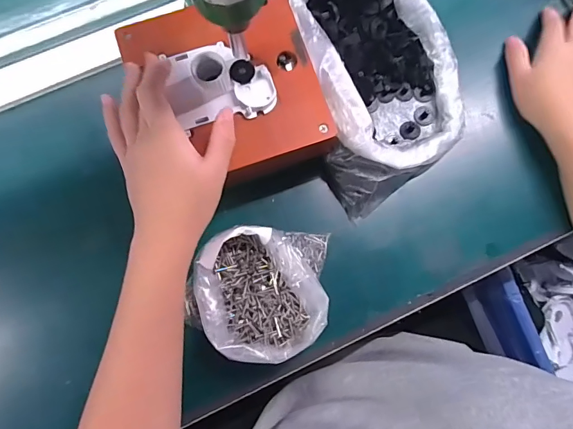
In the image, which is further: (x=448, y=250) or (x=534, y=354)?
(x=534, y=354)

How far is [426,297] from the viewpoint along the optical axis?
0.38 meters

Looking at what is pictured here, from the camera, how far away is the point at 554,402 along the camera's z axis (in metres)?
0.23

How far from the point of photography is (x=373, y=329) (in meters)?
0.38

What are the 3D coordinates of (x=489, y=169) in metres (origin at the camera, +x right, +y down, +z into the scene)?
(0.209, -0.047, 0.409)

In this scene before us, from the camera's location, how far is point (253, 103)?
1.095ft

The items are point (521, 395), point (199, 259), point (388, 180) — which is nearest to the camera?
point (521, 395)

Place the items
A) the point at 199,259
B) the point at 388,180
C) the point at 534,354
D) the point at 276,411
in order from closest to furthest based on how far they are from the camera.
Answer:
the point at 199,259 < the point at 388,180 < the point at 276,411 < the point at 534,354

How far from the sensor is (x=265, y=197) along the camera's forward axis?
392 mm

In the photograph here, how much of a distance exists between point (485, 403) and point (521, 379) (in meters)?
0.03

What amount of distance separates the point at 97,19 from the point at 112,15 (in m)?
0.02

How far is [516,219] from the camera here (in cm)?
39.5

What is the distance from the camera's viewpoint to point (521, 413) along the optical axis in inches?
9.01

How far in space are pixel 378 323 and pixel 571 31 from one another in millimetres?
345

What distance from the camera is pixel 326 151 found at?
0.38 m

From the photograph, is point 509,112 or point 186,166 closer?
point 186,166

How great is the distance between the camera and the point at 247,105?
0.33 meters

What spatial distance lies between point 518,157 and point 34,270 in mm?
491

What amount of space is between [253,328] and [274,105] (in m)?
0.19

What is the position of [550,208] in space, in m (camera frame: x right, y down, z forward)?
(0.263, -0.006, 0.392)

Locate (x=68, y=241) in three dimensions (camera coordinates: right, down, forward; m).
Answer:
(-0.210, 0.026, 0.402)

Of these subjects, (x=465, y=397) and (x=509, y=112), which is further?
(x=509, y=112)

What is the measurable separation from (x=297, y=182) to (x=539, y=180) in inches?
9.62
